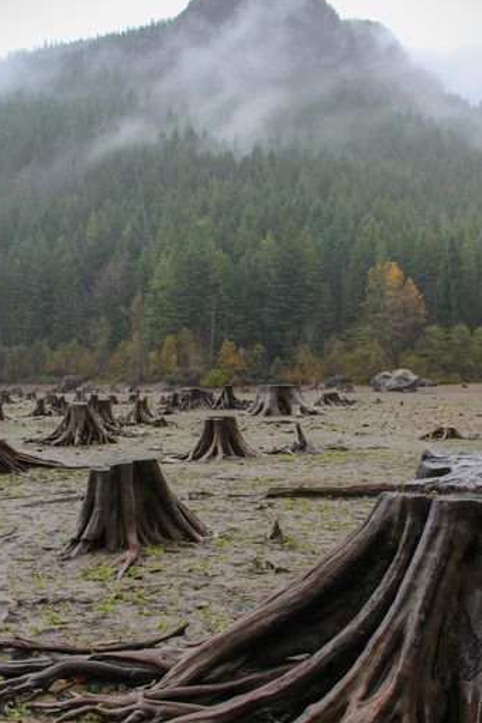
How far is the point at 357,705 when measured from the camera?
316 cm

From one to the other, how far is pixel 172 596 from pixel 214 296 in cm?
6877

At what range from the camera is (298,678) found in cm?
347

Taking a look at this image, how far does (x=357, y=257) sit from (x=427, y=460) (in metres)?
75.8

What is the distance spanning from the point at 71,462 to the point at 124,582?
29.8 ft

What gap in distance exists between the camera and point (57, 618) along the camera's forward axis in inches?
214

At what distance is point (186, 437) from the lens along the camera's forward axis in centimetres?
2032

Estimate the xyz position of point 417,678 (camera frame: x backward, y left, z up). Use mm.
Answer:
(-3146, -813, -1459)

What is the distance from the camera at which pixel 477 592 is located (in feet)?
10.9

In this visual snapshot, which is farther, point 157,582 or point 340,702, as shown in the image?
point 157,582

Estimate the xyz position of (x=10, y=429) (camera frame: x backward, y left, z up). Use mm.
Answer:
(-24838, 8009, -2370)

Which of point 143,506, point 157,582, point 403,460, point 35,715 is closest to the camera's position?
point 35,715

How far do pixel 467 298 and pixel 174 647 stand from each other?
253 feet

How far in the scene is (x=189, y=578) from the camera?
6393mm

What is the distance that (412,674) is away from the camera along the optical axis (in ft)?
10.3

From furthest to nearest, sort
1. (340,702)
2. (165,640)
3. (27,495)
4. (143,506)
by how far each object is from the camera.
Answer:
1. (27,495)
2. (143,506)
3. (165,640)
4. (340,702)

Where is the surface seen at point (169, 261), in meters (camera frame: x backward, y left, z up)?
(-80.78, 8.02, 11.30)

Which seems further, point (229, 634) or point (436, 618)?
point (229, 634)

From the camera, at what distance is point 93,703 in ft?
12.5

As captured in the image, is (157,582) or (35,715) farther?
(157,582)

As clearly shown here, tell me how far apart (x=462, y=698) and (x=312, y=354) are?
69.6 m

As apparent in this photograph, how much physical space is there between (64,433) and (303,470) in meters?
8.25

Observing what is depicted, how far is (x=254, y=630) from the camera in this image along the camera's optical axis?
3.84 meters
